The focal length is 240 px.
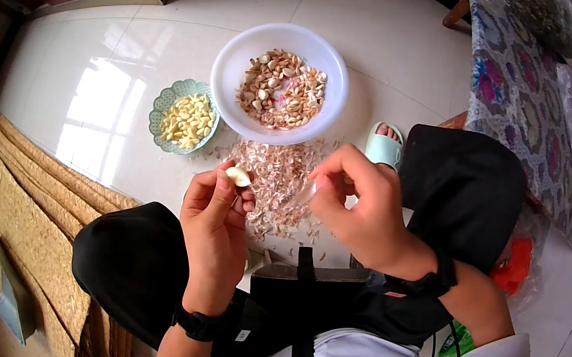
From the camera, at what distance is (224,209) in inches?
8.32

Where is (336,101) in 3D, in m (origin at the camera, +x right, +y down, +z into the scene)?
(0.126, -0.193, 0.578)

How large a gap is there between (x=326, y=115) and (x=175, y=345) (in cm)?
55.3

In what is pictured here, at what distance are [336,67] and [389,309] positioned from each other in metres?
0.549

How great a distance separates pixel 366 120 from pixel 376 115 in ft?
0.133

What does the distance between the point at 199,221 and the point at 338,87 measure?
50.8cm

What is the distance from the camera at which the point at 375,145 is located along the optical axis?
23.83 inches

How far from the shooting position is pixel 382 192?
0.153 m

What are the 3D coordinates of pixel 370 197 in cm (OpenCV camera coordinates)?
(5.7, 1.2, 15.6)

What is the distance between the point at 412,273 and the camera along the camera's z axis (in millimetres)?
174

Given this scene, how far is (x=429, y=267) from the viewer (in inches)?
6.85

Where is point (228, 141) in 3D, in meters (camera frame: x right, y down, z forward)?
(-0.153, -0.100, 0.638)

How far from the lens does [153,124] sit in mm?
597

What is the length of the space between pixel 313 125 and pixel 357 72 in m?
0.239

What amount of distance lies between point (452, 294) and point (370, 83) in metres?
0.616

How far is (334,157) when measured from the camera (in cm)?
17.3

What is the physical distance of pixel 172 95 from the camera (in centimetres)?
61.3

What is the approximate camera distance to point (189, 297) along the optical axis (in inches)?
7.98
